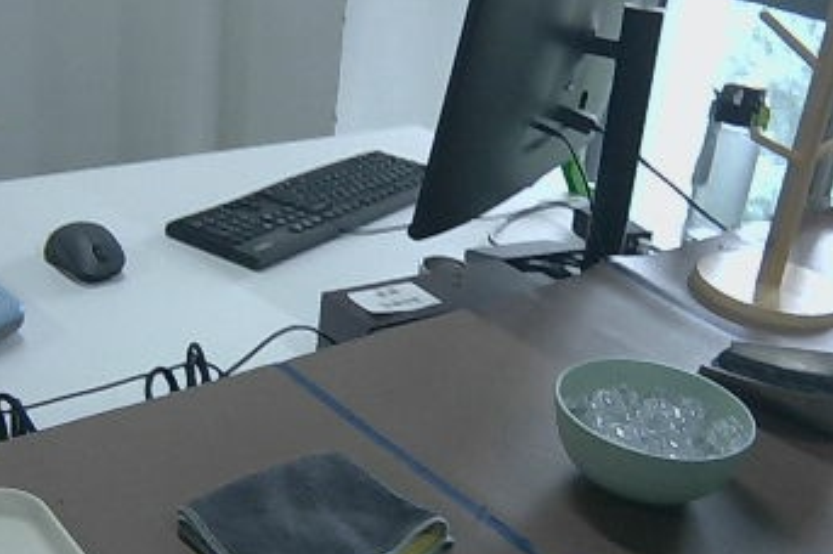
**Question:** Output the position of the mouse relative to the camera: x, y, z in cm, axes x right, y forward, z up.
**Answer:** (-35.0, 120.6, 6.5)

